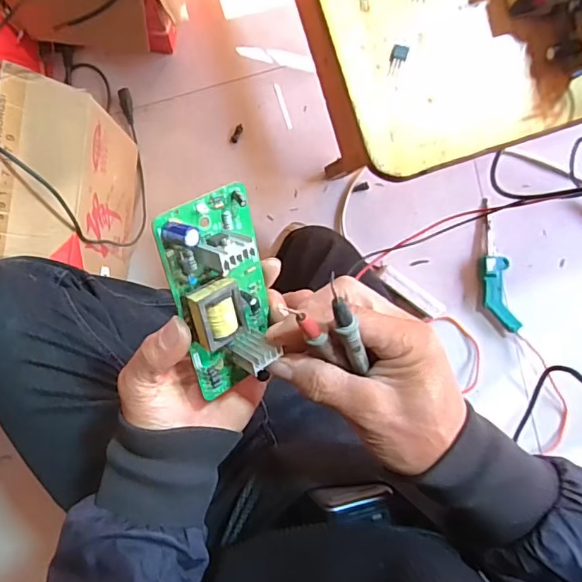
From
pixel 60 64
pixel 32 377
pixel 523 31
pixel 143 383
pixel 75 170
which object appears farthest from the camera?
pixel 60 64

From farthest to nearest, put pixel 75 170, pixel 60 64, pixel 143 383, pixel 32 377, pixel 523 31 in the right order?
pixel 60 64, pixel 75 170, pixel 32 377, pixel 523 31, pixel 143 383

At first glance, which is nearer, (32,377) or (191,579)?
(191,579)

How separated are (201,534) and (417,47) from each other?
1.196 feet

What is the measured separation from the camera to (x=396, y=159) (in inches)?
14.28

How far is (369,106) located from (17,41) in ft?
2.293

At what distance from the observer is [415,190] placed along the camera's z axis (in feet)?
2.976

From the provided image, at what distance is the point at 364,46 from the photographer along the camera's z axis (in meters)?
0.360

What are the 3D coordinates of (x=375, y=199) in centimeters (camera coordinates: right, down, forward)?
(13.7, -15.7, 91.7)

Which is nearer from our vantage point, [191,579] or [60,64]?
[191,579]

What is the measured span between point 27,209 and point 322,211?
0.503m

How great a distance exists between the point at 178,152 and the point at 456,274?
526 mm

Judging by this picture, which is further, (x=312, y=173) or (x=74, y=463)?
(x=312, y=173)

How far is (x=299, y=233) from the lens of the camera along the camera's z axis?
28.16 inches

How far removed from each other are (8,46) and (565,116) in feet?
2.605

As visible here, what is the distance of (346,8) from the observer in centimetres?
35.7

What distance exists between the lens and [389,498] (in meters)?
0.370

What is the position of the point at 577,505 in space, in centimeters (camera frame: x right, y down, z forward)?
(15.7, 12.1, 31.4)

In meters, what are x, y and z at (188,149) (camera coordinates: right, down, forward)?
(-0.188, -0.252, 0.890)

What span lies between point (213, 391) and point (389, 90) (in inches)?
9.20

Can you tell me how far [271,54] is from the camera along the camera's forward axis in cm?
88.3

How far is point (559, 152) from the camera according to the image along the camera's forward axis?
0.869 meters

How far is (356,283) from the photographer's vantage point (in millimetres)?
337
